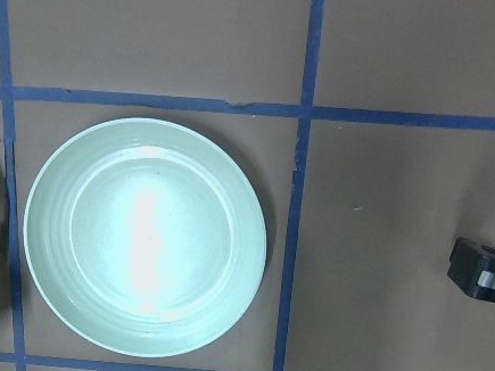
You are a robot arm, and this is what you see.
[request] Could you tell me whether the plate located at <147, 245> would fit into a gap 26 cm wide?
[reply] Yes
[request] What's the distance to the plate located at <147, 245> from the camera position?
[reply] About 0.446 m
